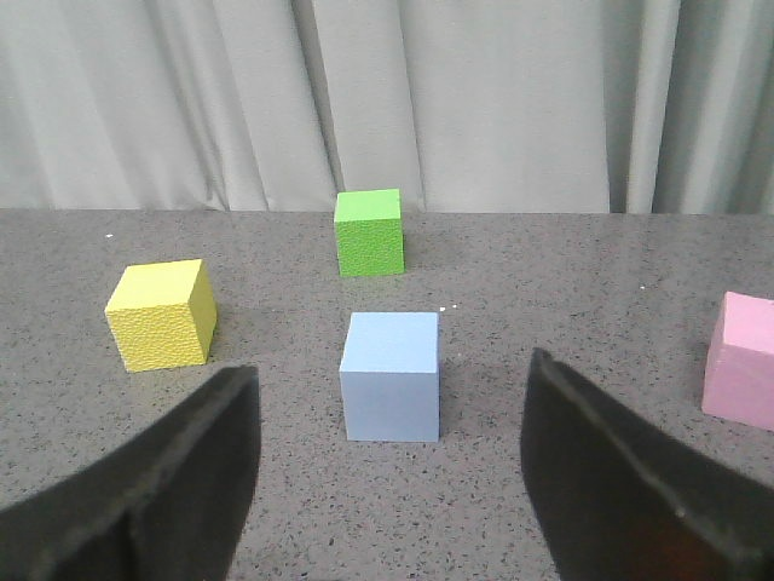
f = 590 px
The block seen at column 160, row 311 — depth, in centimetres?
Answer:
43.7 cm.
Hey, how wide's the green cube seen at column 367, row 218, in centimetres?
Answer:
6.0 cm.
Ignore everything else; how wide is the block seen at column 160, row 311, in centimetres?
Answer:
8.5 cm.
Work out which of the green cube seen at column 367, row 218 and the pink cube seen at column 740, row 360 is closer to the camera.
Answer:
The pink cube.
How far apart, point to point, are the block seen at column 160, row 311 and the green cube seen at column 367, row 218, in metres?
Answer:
0.189 m.
